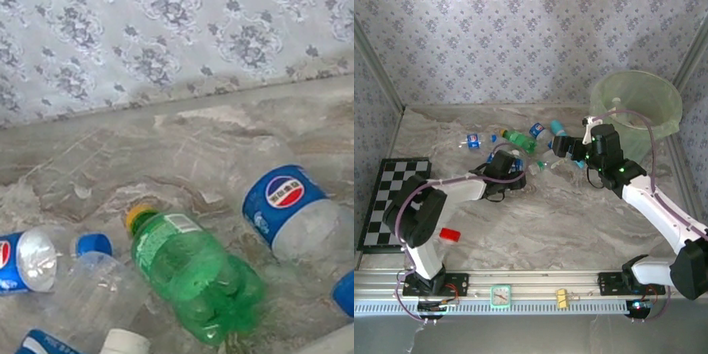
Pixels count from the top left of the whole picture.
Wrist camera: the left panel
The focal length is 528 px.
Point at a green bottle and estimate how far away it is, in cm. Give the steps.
Location: (192, 271)
Edge pixels: (164, 299), (219, 244)
Apparent size = √((219 - 164)² + (299 - 244)²) = 78 px
Real size ≈ 5.5 cm
Depth = focal length · real size / apparent size = 528 · 5.5 / 78 = 37.2 cm
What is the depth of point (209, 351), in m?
0.39
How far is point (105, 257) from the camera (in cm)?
46.0
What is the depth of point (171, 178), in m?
0.51
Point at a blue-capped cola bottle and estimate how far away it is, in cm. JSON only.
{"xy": [300, 216], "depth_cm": 35.3}
